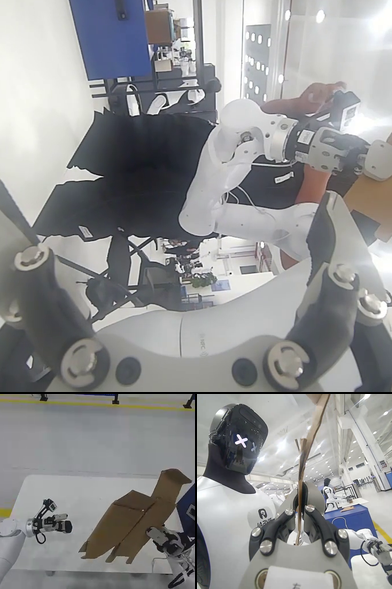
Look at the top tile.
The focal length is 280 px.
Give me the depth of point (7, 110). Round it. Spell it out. thirty-two centimetres
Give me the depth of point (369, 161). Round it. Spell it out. thirty-nine centimetres
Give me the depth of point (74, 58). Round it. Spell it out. fifty-six centimetres
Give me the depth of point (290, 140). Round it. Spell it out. forty-four centimetres
